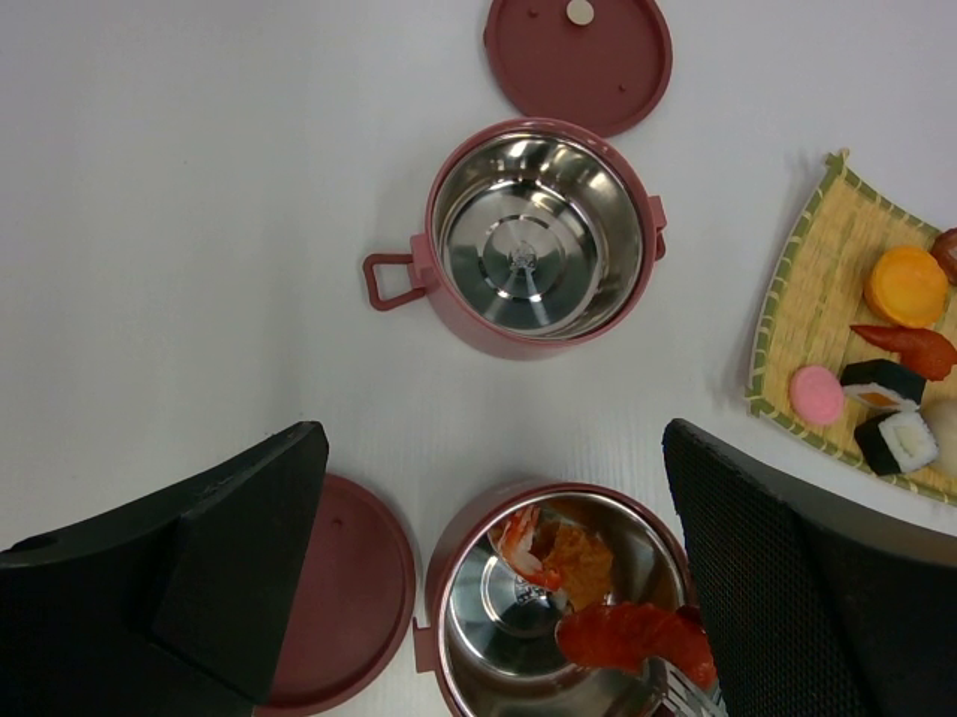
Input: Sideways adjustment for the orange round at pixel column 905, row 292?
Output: right 31.1 centimeters
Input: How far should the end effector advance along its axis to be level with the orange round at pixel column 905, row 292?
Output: ~24.0 centimeters
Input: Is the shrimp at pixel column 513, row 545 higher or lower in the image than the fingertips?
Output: lower
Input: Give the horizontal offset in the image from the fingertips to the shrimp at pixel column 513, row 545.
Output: right 1.5 centimeters
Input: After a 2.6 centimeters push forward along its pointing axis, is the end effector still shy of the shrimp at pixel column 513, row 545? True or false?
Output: true
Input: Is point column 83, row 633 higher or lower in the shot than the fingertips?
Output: lower
